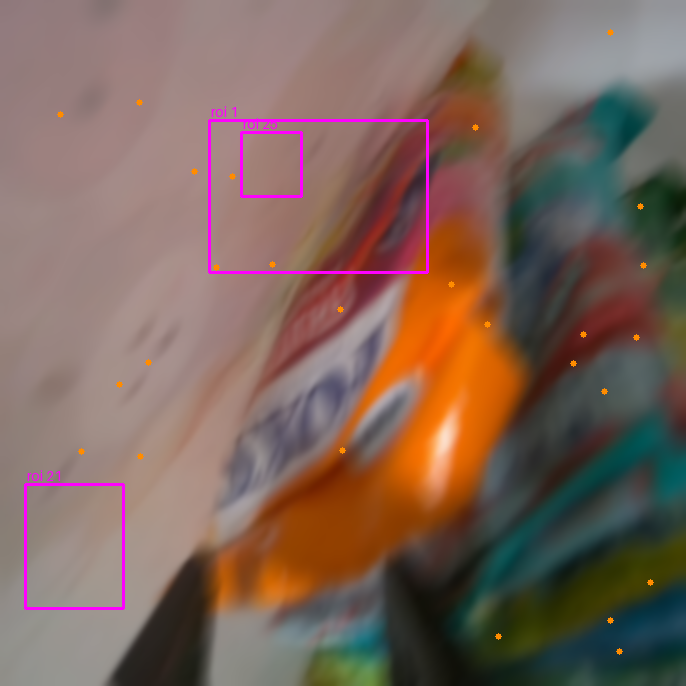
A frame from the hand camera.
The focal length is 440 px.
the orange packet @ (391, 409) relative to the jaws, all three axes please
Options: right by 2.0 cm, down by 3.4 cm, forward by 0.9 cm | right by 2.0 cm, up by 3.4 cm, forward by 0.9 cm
right by 2.0 cm, up by 3.4 cm, forward by 0.9 cm
